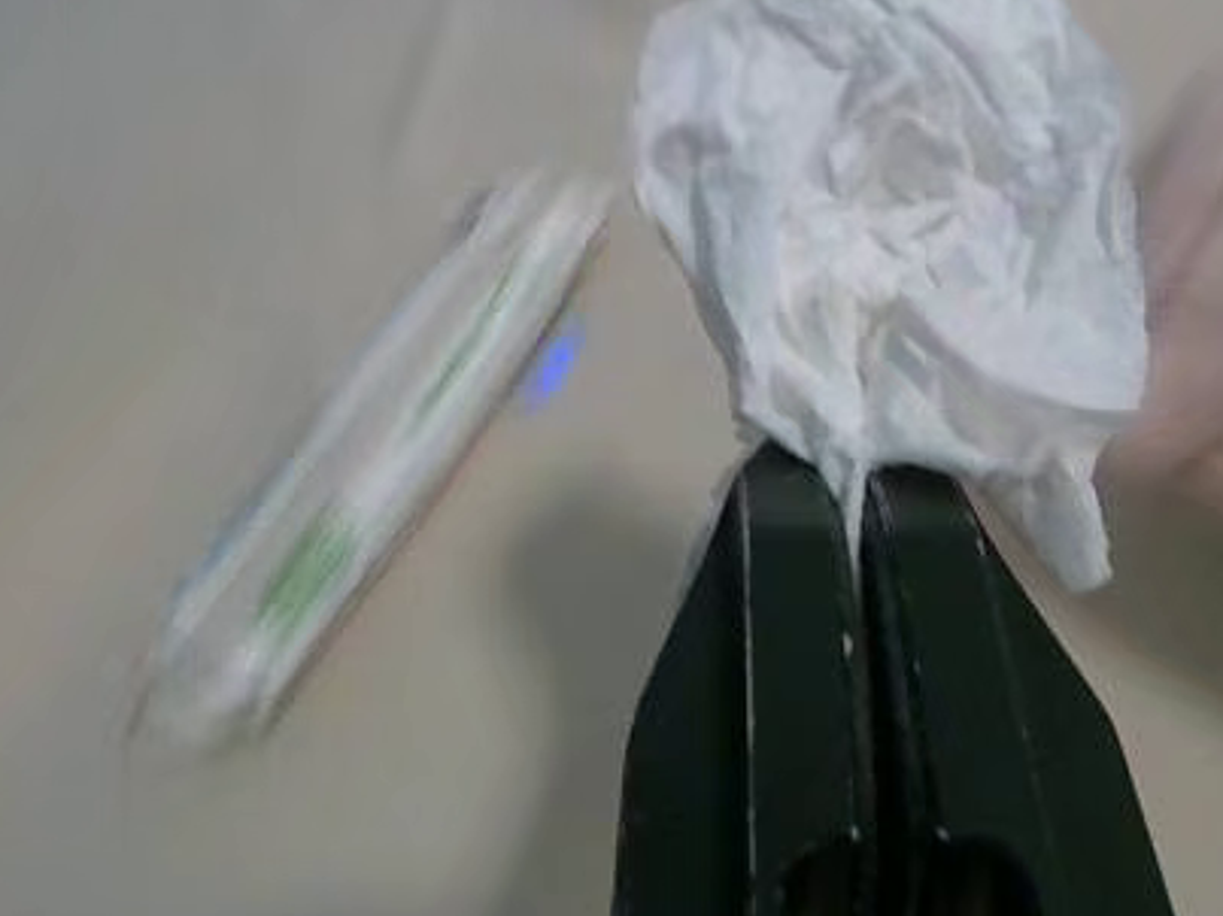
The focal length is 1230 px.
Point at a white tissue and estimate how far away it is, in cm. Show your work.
Position in the image: (884, 177)
Edge pixels: (682, 258), (1134, 210)
Span in the image = sqrt((1134 - 682)^2 + (258 - 210)^2) = 455 px
Physical span ≈ 4.2 cm
Depth = focal length * physical span / span in the image = 1230 * 4.2 / 455 = 11.4 cm
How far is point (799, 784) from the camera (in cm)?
6.6
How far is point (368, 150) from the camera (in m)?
0.333
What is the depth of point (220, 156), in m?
0.344
